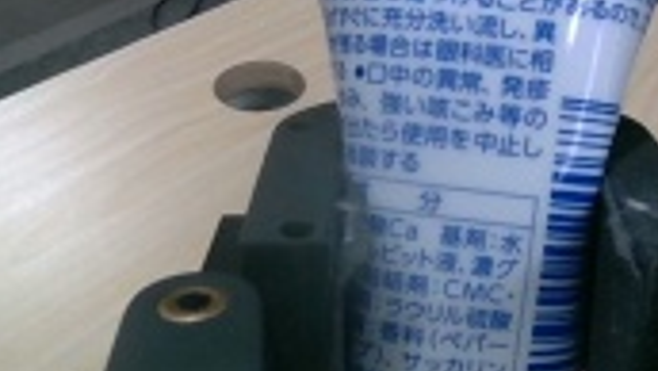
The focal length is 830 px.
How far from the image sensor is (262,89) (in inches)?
17.62

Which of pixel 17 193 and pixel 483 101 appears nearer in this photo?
pixel 483 101

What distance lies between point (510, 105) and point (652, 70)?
0.423 metres

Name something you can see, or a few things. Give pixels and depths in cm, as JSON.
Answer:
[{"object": "tube", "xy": [503, 5], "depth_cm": 7.9}]

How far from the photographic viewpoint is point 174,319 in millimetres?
70

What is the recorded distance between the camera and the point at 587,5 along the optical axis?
3.12 inches

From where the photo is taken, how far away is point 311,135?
3.77 inches

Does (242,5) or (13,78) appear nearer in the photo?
(242,5)

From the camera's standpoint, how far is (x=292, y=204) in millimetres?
82

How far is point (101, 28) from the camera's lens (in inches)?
67.59

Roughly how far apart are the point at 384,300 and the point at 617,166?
0.029 metres

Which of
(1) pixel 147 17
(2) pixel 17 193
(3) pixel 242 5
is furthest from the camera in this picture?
(1) pixel 147 17

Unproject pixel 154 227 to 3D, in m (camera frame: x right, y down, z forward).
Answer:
(-0.075, 0.017, 0.365)

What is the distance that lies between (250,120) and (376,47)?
0.344 metres

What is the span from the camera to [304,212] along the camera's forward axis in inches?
3.18

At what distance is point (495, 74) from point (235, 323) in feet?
0.114

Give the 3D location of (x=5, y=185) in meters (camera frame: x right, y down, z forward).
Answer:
(-0.146, -0.001, 0.384)

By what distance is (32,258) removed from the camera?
350 millimetres
